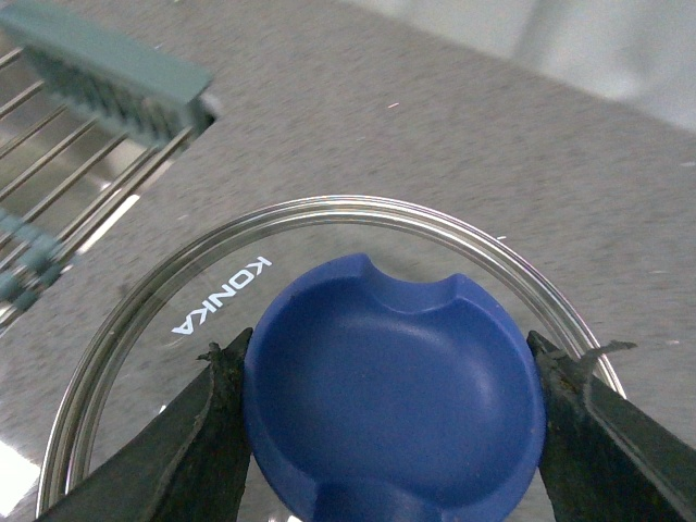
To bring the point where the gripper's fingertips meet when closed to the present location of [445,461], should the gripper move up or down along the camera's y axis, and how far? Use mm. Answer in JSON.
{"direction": "down", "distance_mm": 21}

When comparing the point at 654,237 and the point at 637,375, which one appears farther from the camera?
the point at 654,237

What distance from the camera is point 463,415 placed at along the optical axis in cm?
9.2

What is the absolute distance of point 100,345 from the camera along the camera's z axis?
13.7cm

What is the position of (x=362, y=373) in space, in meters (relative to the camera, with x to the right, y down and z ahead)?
(0.003, 0.024, 0.098)

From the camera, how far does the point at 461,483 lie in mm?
84

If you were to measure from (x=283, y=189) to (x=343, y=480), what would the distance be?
207mm

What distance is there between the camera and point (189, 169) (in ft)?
0.903

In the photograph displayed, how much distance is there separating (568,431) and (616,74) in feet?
1.160

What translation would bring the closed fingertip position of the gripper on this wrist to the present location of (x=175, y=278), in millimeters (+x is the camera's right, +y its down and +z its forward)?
(-69, -15, 45)

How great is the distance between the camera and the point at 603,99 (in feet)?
1.049

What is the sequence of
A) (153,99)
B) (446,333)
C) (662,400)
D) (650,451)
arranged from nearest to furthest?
(650,451) → (446,333) → (662,400) → (153,99)

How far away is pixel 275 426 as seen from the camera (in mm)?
86

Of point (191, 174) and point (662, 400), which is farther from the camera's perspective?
point (191, 174)

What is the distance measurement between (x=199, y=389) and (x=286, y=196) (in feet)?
0.654

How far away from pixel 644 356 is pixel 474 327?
0.190 meters

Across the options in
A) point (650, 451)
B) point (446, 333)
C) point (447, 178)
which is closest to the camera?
point (650, 451)

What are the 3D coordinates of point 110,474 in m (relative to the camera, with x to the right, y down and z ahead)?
(-0.034, 0.029, 0.061)

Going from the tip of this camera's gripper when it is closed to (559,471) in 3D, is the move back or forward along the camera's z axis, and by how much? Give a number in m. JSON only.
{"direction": "back", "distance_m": 0.018}

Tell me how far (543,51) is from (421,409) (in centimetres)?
35.0

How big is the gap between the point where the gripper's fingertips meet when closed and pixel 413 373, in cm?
0.8

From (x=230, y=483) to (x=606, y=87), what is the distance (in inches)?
14.71

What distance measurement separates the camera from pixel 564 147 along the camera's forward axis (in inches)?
11.70

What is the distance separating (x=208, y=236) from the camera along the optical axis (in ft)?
0.501

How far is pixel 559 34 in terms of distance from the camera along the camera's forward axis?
0.354m

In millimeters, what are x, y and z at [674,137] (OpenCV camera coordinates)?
(232, -93, 305)

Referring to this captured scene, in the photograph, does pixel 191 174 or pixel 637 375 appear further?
pixel 191 174
